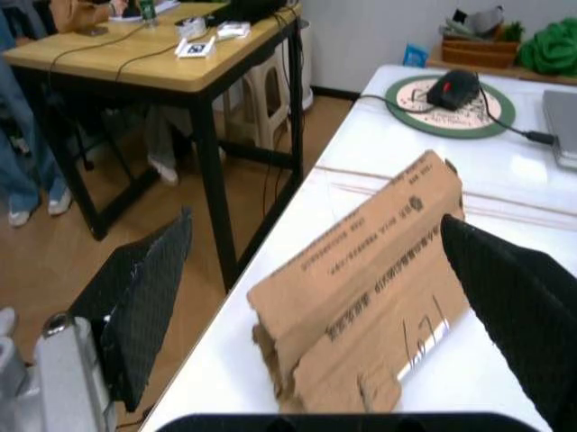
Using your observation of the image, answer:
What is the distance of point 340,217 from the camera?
367 millimetres

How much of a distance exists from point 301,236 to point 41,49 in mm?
1403

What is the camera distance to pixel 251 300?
0.641 feet

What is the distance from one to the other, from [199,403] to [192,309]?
1107mm

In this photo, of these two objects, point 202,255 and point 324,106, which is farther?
point 324,106

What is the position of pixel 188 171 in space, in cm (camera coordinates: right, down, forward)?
(-66.9, -23.3, 196.4)

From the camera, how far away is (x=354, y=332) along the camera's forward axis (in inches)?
8.53

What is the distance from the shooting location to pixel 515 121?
0.478 meters

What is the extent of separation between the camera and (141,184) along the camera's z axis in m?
1.791

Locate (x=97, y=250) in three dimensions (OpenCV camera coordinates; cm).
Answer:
(-100.8, 13.3, 152.8)

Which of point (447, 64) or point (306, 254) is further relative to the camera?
point (447, 64)

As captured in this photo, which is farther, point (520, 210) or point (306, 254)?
point (520, 210)

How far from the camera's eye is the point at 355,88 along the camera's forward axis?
2.440 metres

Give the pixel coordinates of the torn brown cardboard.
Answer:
(361, 288)

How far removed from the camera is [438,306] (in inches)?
9.95

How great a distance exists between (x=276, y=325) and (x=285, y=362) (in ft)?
0.067

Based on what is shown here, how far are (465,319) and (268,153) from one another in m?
1.550

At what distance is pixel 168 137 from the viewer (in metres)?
1.775
